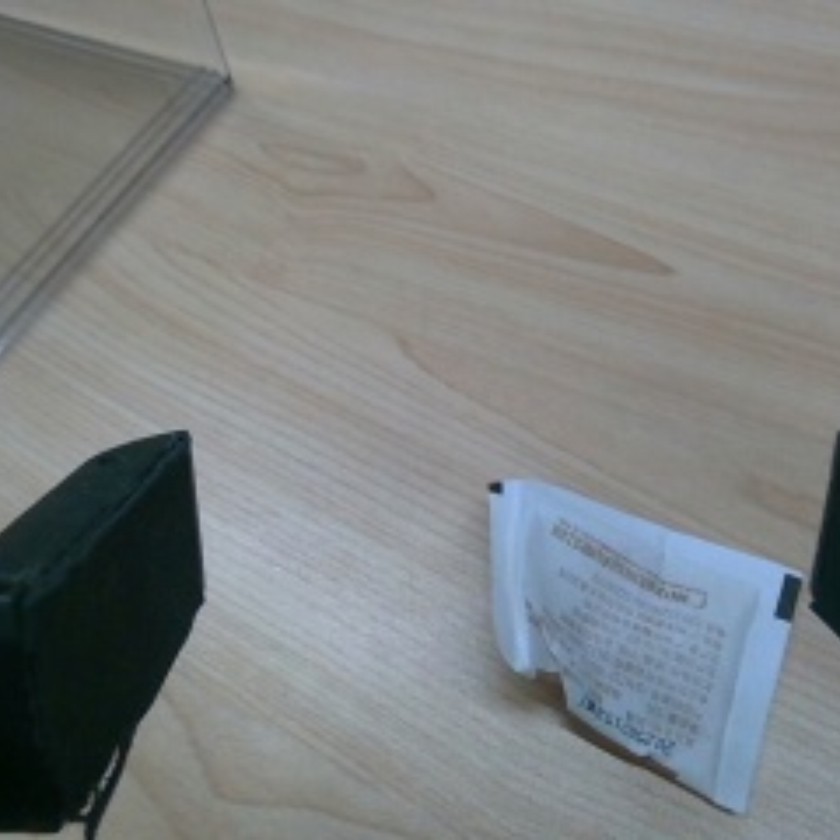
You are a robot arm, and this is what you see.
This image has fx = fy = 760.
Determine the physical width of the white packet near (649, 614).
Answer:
5.7 centimeters.
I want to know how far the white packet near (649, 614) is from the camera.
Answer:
15.4 centimeters.
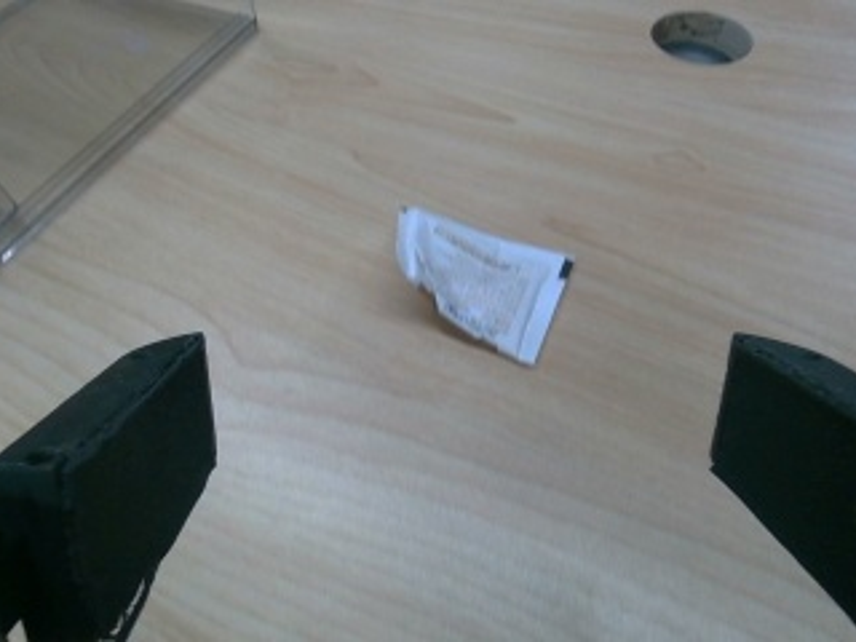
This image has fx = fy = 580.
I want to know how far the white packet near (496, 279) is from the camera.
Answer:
21.0 centimeters.
